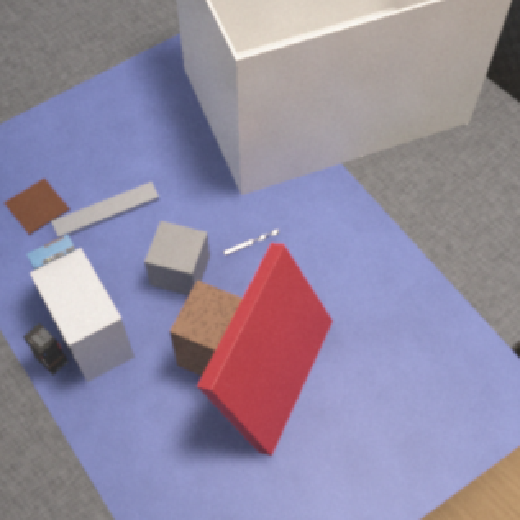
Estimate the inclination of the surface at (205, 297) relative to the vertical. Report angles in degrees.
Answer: 90
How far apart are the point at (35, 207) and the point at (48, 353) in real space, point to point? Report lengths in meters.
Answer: 0.217
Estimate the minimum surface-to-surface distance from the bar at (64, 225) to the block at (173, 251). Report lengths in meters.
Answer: 0.061
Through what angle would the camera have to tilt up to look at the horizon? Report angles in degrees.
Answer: 60
